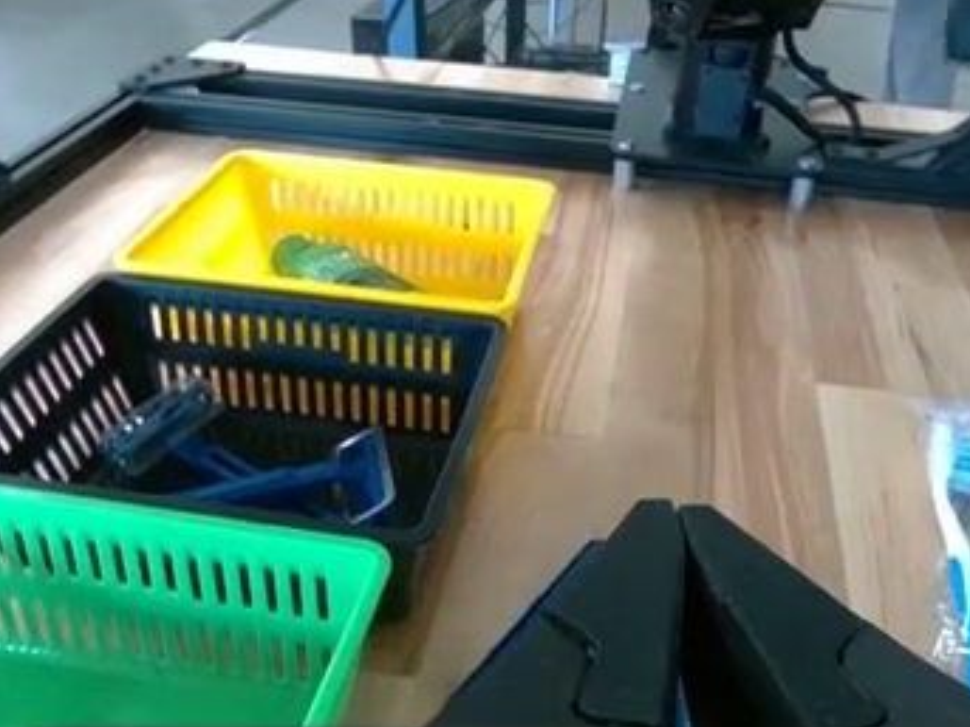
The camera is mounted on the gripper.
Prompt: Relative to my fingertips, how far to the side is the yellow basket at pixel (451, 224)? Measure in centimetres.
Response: 7.7 cm left.

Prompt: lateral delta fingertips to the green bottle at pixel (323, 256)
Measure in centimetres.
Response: Estimate: 13.2 cm left.

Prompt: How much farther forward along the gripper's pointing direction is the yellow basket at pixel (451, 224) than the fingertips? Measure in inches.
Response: The yellow basket at pixel (451, 224): 13.3 in.

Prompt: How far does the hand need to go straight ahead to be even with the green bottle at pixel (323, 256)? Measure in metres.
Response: Around 0.316 m forward.

